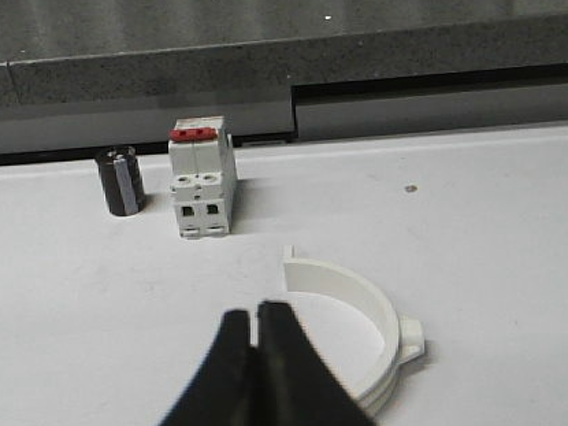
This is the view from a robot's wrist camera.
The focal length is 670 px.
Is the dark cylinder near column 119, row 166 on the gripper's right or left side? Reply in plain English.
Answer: The lateral correction needed for the dark cylinder near column 119, row 166 is to the left.
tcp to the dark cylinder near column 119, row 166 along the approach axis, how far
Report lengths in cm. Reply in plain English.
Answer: Counting only the direction the gripper points, the dark cylinder near column 119, row 166 is ahead of the jaw tips by 36.0 centimeters.
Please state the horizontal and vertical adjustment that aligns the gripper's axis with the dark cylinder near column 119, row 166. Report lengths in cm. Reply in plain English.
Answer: In the gripper frame, pointing the fingers straight at the dark cylinder near column 119, row 166 calls for a shift of 10.0 centimeters to the left and 9.5 centimeters down.
